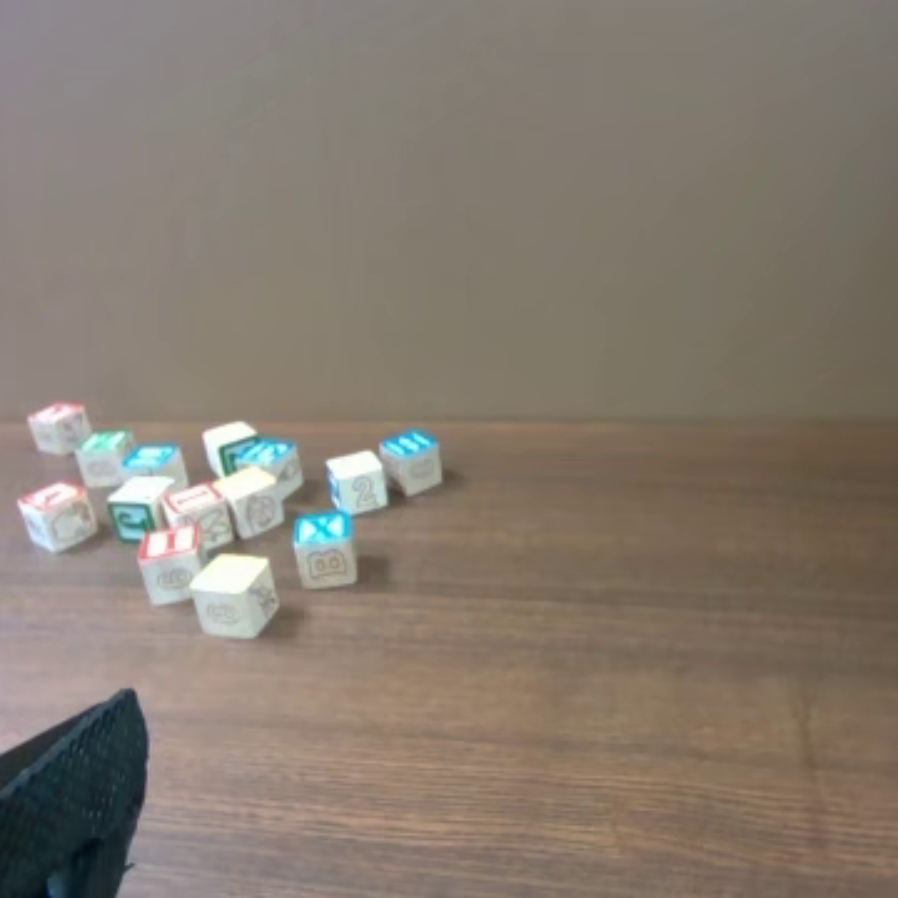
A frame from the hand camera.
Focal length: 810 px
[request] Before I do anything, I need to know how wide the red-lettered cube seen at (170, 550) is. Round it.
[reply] About 3 centimeters
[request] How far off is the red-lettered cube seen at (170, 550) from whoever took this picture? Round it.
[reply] About 44 centimeters
